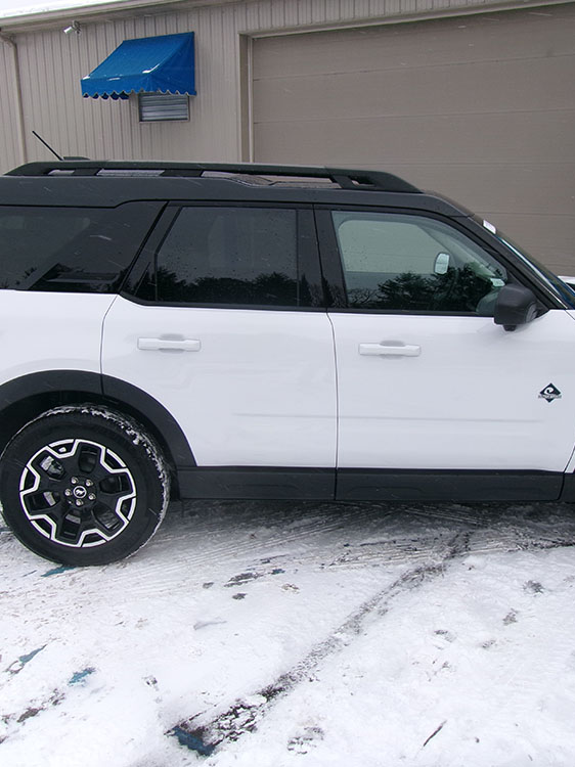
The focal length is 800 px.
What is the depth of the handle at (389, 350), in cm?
335.6
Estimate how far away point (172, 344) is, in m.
3.29
